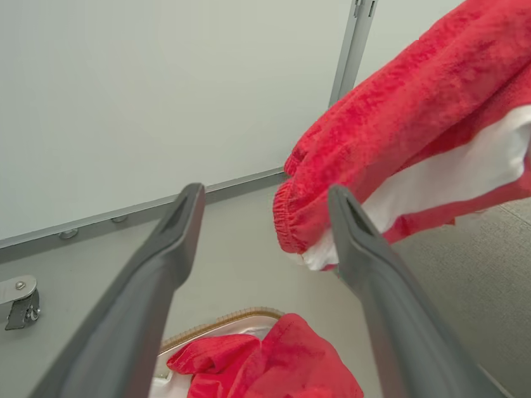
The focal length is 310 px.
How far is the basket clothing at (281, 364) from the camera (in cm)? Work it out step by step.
Real size ≈ 22.2 cm
Endpoints: (167, 364), (343, 364)
Size in pixels = 343 − 167 = 176 px
Depth = focal length × real size / size in pixels = 310 × 22.2 / 176 = 39.1 cm
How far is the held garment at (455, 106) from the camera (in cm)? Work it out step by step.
Real size ≈ 9.7 cm
Endpoints: (407, 46), (528, 196)
Size in pixels = √((528 − 407)² + (196 − 46)²) = 193 px
Depth = focal length × real size / size in pixels = 310 × 9.7 / 193 = 15.6 cm
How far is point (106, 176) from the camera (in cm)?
61.7
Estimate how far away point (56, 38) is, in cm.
45.1
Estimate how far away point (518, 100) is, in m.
0.135
